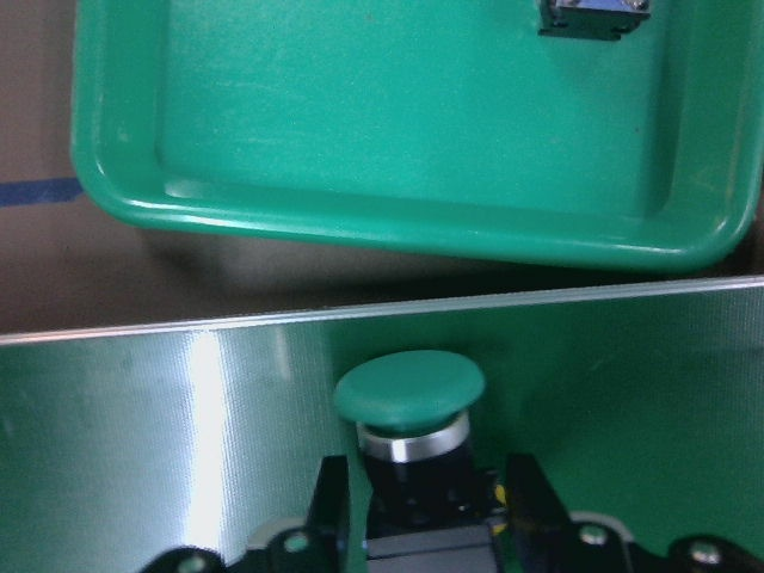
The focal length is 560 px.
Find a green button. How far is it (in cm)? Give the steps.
Location: (404, 393)
Endpoints: (334, 398), (484, 387)
Size in the image = √((484 - 334)² + (398 - 387)²) = 150 px
True size ≈ 4.0 cm
Distance = focal length · true size / size in the image = 560 · 4.0 / 150 = 14.9 cm
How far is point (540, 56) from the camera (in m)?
0.219
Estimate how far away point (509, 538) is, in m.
0.150
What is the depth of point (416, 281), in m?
0.230
